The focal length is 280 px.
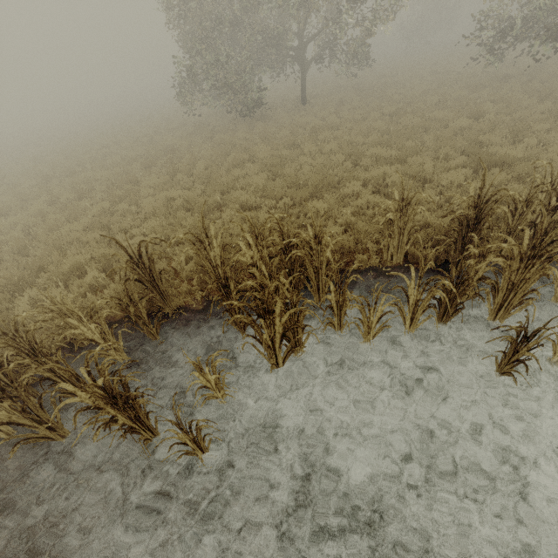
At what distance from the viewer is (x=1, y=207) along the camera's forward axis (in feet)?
38.0

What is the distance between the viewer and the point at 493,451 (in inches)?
133

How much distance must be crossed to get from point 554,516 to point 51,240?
39.9 ft

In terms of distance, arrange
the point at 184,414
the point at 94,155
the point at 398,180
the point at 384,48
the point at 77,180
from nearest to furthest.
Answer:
the point at 184,414 < the point at 398,180 < the point at 77,180 < the point at 94,155 < the point at 384,48

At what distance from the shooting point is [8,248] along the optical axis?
8.73 metres

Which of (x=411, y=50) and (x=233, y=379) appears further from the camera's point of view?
(x=411, y=50)

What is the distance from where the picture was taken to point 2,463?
4.05 m

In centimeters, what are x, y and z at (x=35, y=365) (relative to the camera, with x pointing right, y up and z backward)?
(-341, -121, -390)

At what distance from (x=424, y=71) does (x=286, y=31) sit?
12507 mm

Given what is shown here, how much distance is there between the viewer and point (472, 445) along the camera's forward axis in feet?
11.3

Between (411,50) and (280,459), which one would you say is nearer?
(280,459)

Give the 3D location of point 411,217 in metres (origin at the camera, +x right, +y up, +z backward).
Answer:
(2.45, 1.13, -5.14)

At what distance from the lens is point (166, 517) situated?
131 inches

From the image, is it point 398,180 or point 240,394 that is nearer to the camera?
point 240,394

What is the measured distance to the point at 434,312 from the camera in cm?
494

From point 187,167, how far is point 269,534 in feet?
41.9

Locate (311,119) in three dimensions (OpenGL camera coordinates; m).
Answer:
(1.84, 8.94, -15.67)

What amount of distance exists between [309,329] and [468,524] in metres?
3.09

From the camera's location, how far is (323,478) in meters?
3.42

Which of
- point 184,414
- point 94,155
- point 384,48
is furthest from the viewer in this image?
point 384,48
